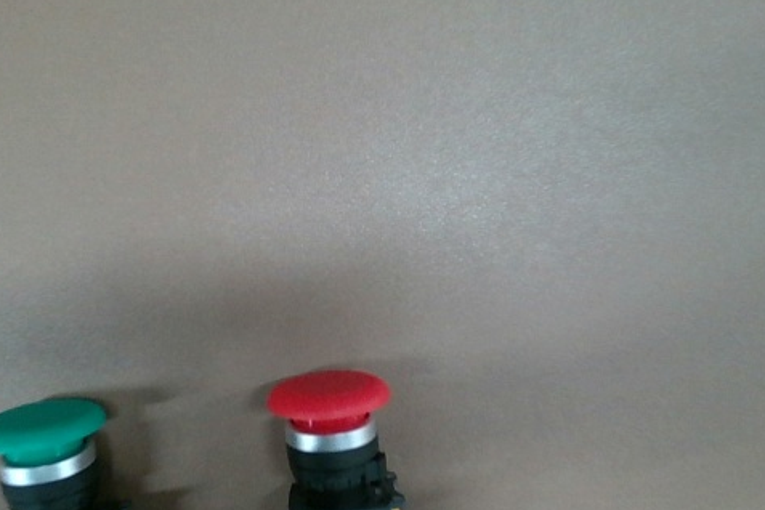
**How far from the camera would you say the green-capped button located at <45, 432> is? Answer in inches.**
About 7.6in from the camera.

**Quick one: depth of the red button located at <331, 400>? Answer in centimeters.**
About 19.4cm.

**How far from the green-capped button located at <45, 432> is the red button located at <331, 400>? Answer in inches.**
Just about 3.5in.

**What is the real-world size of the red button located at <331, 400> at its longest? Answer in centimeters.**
I'd put the red button located at <331, 400> at 3.8cm.

